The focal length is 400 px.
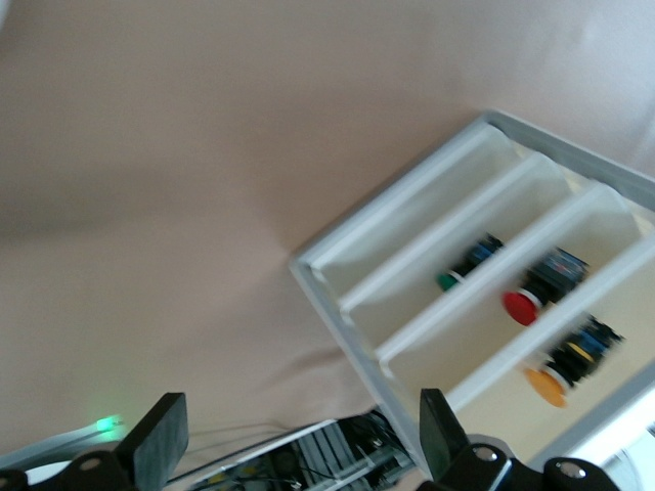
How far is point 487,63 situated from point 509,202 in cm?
14.4

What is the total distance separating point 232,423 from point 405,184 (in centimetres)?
45.1

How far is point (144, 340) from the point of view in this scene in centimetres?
42.2

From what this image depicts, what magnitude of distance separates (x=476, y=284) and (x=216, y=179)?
0.243 metres

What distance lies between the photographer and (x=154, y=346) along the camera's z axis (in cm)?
43.4

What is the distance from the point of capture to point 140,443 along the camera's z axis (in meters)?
0.115

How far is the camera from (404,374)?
0.354m

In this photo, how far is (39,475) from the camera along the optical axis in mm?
455

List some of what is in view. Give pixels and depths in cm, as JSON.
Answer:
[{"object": "orange-capped button", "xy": [547, 383], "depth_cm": 34.3}]

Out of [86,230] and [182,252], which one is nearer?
[86,230]

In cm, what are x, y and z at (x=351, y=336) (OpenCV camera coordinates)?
(1.9, 7.8, 36.1)

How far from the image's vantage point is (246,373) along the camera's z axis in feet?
1.788

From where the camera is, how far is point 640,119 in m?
0.609

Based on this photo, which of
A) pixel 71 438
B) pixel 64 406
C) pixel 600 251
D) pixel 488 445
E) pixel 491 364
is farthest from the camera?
pixel 71 438

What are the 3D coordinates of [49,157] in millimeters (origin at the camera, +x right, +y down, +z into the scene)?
(-198, -66, 276)

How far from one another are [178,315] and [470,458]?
1.240ft

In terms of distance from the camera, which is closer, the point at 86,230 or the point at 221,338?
the point at 86,230

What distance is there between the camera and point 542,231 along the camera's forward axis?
34.0 centimetres
